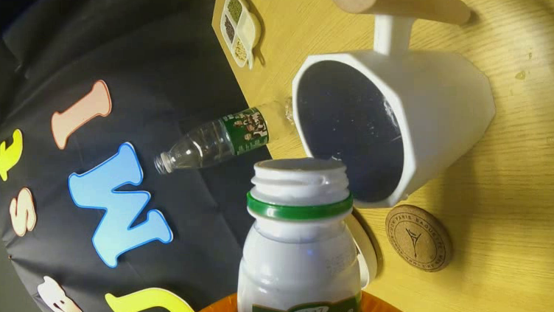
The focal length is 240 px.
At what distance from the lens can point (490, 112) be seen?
10.4cm

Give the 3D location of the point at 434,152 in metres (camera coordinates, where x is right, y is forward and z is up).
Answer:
(0.060, 0.080, 0.004)

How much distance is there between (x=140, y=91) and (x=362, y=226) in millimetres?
753

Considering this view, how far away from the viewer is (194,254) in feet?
1.92

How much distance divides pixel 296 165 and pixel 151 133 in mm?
673

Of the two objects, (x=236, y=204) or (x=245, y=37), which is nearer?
(x=245, y=37)

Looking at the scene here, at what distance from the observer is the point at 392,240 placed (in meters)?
0.25

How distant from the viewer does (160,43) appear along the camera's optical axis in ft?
2.30

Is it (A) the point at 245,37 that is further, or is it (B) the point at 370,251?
(A) the point at 245,37

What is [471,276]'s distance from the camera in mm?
150

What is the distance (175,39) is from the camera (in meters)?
0.71

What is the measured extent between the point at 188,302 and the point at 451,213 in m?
0.71

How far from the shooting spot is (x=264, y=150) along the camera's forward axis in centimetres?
67.5

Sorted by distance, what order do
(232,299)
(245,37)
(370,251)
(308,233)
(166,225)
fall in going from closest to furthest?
(308,233)
(232,299)
(370,251)
(245,37)
(166,225)

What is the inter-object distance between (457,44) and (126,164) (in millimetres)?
759

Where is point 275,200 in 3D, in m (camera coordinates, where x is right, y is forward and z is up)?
(-0.001, 0.085, -0.018)

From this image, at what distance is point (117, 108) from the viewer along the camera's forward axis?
64.0cm

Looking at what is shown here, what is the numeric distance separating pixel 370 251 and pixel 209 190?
46.4cm

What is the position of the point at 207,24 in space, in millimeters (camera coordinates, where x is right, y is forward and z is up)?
(-267, 743, 566)

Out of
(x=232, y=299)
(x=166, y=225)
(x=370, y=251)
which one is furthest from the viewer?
(x=166, y=225)

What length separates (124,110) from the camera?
643mm

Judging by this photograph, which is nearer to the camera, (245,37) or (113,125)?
(245,37)

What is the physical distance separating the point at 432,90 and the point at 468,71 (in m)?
0.06
